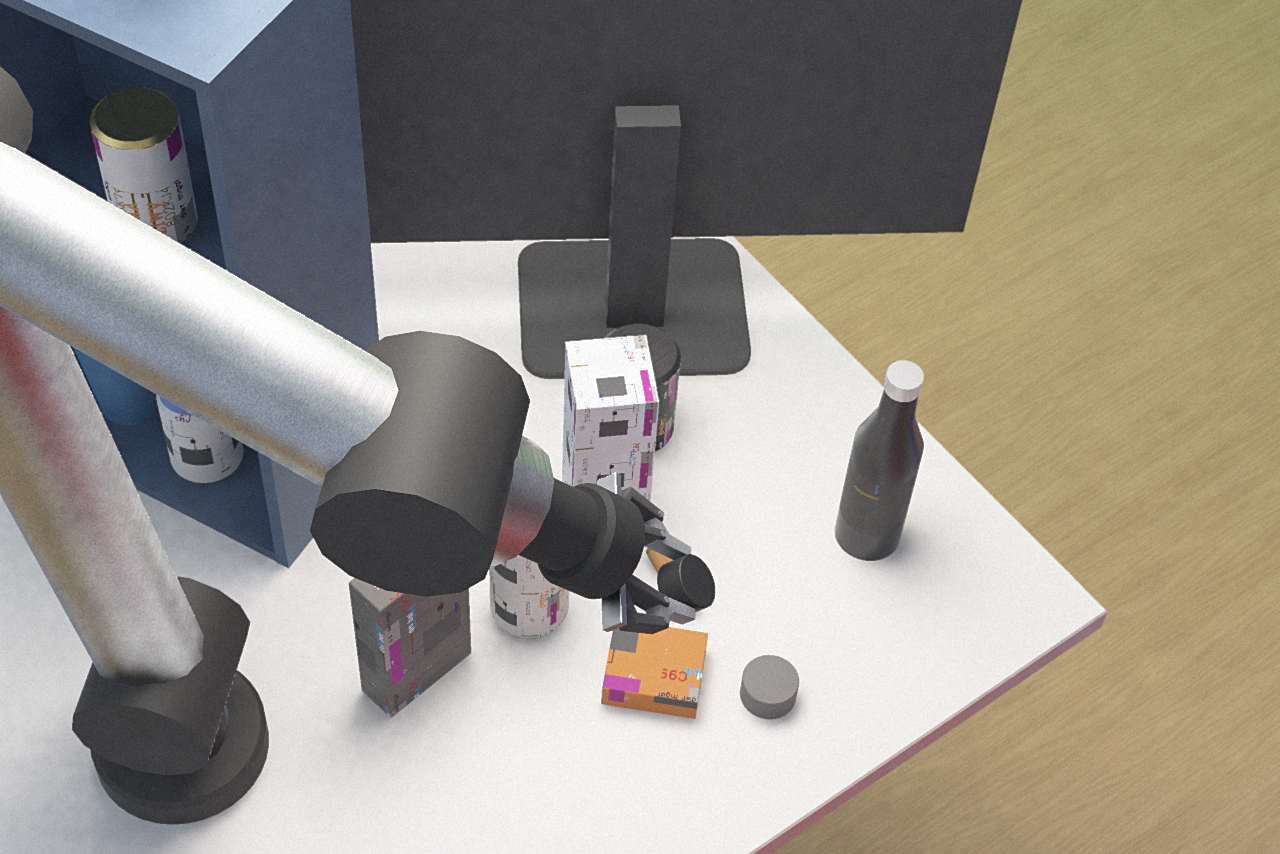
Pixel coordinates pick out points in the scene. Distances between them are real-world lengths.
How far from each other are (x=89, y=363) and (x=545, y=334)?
0.428 meters

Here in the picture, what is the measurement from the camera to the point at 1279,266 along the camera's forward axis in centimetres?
333.0

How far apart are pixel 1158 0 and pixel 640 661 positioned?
237.8 cm

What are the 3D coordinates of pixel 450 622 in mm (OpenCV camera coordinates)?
(-156, 161, 1700)

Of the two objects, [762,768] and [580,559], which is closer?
[580,559]

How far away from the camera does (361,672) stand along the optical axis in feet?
5.627

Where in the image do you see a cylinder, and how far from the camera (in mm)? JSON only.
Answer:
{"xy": [769, 687], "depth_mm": 1734}

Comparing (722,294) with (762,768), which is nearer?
(762,768)

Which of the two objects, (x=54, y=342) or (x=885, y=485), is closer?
(x=54, y=342)

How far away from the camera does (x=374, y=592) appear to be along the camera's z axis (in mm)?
1603

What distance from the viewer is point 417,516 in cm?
116.7

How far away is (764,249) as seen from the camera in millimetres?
3300

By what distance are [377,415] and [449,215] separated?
2.365 feet

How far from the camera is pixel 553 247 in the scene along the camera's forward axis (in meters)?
2.041

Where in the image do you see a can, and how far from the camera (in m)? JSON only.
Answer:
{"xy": [145, 159], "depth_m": 1.550}

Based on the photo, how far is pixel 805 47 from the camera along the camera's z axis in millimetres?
1743

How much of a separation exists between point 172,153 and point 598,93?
38.8cm

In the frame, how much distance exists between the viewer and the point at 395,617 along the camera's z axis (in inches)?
63.74

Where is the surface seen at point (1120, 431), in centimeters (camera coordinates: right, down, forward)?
(72.5, 0.7, 311.2)
